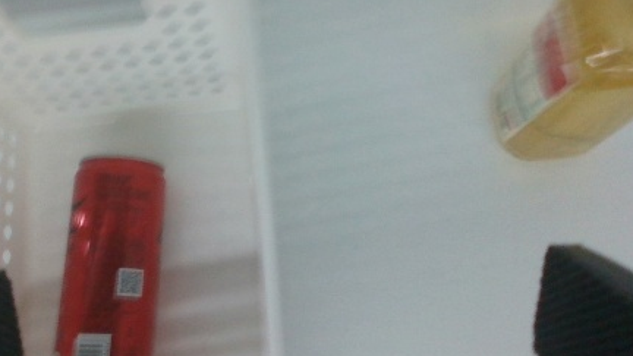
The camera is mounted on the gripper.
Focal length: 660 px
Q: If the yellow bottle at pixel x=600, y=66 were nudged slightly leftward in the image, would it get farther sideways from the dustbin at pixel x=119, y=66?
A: no
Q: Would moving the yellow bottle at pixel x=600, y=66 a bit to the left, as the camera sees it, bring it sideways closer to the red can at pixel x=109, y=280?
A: yes
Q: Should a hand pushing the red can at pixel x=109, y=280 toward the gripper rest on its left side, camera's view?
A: yes
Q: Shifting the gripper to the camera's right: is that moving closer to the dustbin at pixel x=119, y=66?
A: no
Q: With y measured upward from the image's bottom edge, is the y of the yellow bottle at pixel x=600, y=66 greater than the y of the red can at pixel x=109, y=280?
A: yes
